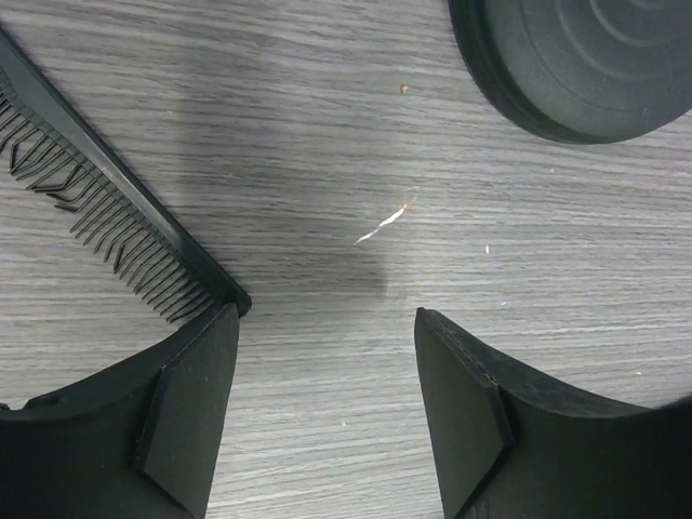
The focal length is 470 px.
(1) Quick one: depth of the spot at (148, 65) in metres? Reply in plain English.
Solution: Maybe 0.126 meters.
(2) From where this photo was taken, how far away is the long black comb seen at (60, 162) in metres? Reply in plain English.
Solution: The depth is 0.126 meters.
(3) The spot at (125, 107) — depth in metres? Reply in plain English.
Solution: The spot at (125, 107) sits about 0.127 meters away.
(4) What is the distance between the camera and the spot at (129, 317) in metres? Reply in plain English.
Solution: Looks like 0.145 meters.
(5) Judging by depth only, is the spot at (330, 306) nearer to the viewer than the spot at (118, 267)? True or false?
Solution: false
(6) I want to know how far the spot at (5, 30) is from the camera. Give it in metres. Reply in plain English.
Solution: The depth is 0.115 meters.
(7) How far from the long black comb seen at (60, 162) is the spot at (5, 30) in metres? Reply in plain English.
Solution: Straight line: 0.034 meters.
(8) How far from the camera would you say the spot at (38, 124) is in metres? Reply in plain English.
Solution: 0.122 meters, roughly.
